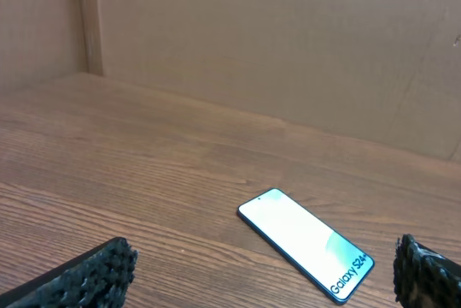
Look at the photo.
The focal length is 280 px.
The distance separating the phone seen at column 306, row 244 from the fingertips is 23.1 centimetres.
